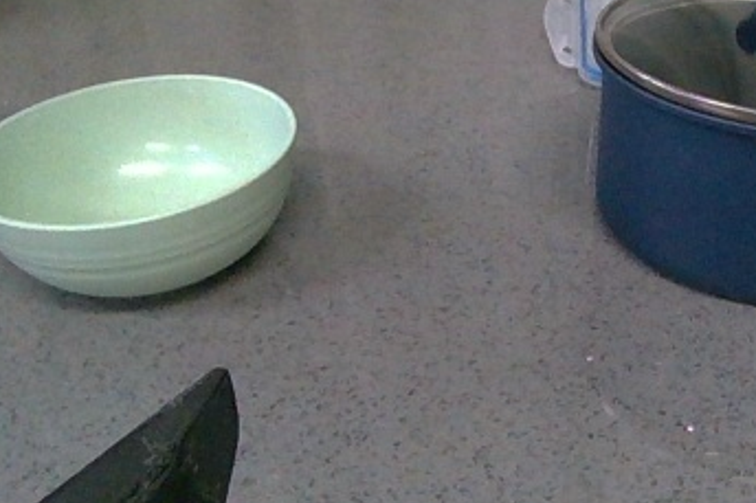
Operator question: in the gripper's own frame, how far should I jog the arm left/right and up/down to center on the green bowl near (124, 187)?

7.7in left / 5.4in down

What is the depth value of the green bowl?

16.6in

